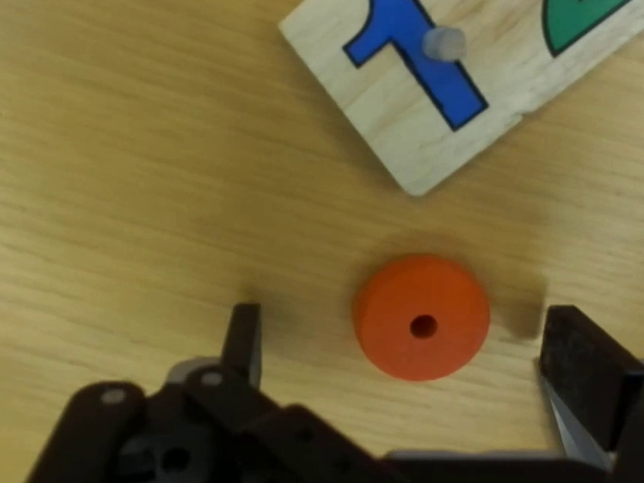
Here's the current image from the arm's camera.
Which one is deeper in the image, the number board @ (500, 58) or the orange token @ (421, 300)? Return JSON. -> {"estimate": "orange token"}
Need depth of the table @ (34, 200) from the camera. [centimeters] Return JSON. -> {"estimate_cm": 15.0}
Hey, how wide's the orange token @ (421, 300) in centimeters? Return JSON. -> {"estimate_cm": 3.7}
